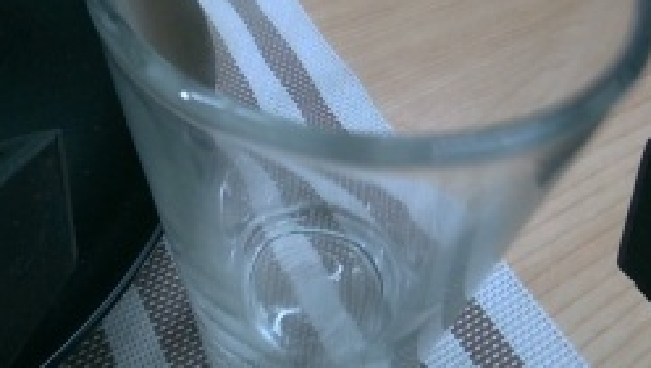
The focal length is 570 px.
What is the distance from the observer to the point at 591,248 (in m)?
0.17

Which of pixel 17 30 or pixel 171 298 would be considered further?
pixel 17 30

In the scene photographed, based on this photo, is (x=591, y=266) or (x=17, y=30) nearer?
(x=591, y=266)

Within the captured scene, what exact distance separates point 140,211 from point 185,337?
0.03 metres

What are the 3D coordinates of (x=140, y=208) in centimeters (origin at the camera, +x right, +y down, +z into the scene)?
(-4.7, 0.6, 14.4)

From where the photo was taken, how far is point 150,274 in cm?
15.6

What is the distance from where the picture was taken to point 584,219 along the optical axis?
178mm

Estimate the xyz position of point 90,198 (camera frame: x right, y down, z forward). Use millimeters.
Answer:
(-66, 4, 156)

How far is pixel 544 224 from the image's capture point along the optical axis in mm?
176

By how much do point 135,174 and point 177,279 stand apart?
0.03m

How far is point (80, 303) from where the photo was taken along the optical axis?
0.421 feet

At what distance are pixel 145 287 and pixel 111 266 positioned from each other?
0.02 meters

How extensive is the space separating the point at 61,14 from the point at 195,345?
0.13 metres

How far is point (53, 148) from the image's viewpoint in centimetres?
7.8

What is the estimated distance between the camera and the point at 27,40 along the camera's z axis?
7.53 inches

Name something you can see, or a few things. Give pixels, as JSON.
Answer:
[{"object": "clear drinking glass", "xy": [355, 151]}]

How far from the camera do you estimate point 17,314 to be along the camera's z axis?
7.2 cm
